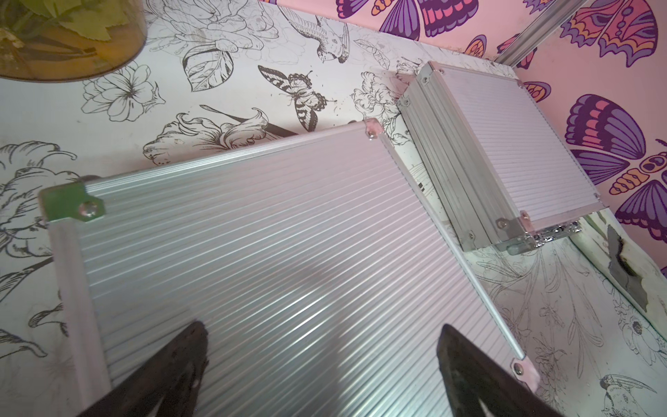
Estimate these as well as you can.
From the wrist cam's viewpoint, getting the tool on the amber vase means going up.
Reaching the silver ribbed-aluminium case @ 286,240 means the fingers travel 2.0 cm left, 1.5 cm up and 4.2 cm forward.
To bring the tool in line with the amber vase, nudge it left.
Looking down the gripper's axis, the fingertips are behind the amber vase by 14.5 cm.
